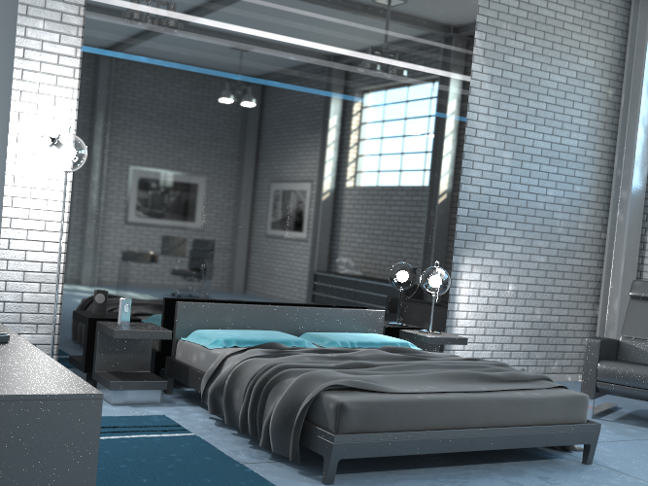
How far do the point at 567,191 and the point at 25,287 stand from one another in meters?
5.23

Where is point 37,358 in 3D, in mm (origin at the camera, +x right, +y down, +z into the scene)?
(-1071, 430, 3165)

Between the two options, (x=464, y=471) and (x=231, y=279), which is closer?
(x=464, y=471)

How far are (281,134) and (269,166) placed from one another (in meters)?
0.27

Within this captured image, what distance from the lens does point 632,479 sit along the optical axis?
16.4 feet

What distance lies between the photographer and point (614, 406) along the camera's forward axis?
732 centimetres

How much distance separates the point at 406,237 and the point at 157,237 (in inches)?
87.8

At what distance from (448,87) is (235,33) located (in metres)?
2.04

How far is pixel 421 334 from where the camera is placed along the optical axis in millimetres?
6995

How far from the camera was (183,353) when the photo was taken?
19.7 ft

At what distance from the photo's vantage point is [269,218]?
664cm

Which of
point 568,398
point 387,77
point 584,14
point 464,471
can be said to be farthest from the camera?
point 584,14

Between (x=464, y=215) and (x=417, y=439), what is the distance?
368 centimetres

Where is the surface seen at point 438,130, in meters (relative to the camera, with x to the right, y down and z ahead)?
(0.98, -0.96, 7.45)

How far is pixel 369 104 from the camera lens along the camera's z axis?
7.07 meters

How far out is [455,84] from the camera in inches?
296

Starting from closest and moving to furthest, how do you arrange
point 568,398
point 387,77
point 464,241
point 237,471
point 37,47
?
point 237,471
point 568,398
point 37,47
point 387,77
point 464,241

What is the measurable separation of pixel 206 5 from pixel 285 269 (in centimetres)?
206

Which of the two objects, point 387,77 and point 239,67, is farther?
point 387,77

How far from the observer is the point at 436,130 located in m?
7.44

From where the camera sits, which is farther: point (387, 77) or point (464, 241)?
point (464, 241)

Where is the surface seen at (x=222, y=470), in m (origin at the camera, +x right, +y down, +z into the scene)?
(-0.51, 1.14, 4.28)

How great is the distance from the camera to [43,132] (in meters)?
5.85
